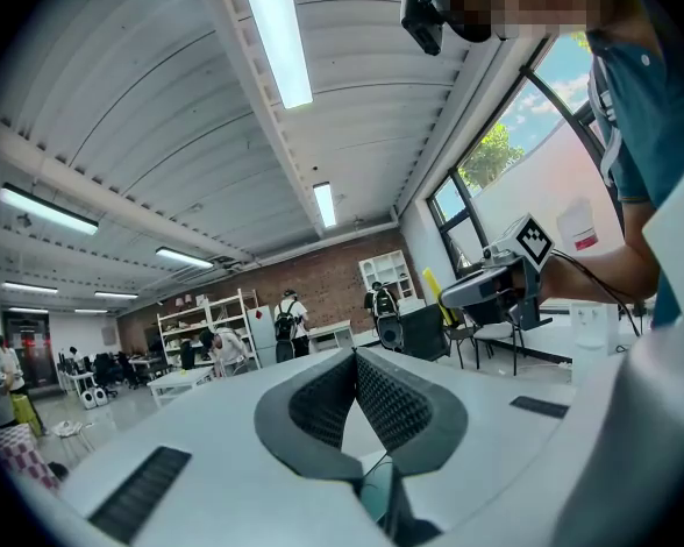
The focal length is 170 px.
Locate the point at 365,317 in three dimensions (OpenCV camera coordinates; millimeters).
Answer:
(595, 1113, 4372)

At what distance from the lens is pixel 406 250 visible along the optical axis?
4.475m

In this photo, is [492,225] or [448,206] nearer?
[492,225]

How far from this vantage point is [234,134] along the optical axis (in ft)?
4.298

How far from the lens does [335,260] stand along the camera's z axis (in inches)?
176.83

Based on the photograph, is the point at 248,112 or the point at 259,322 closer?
the point at 248,112

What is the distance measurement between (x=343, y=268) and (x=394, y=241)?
1.547m

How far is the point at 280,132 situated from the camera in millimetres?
1470

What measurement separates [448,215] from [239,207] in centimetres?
385.6

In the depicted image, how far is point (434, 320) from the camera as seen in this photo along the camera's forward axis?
68.35 inches

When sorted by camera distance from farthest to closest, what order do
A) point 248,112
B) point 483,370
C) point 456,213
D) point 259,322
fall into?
point 259,322 → point 456,213 → point 483,370 → point 248,112

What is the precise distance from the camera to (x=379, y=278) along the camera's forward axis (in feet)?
13.896

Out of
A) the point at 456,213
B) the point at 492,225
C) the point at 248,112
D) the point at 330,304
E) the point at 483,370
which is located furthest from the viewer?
the point at 330,304

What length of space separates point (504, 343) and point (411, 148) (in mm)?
3254

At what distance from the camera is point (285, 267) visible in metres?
4.510

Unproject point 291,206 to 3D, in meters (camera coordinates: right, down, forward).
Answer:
(-0.915, -1.183, 2.955)

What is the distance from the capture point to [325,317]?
4.391 metres

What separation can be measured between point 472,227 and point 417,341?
2.208 m

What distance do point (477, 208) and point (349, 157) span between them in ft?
7.010

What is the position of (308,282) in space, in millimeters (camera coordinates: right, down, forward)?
(-847, 226, 4465)

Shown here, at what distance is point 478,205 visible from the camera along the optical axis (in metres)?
2.161

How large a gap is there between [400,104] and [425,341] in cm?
267.6
